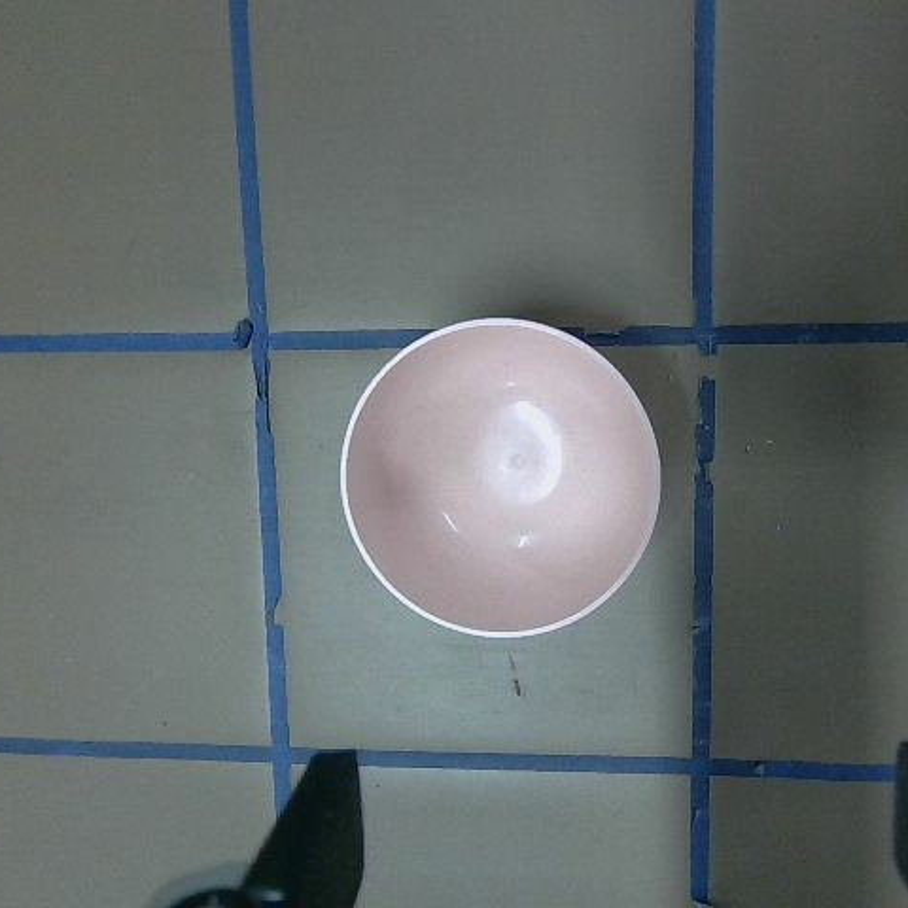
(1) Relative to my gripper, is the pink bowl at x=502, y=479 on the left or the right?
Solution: Left.
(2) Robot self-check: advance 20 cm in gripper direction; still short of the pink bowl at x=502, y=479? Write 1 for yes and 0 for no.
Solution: 1
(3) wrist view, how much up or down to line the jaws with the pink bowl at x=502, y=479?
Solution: 1.3 cm up.
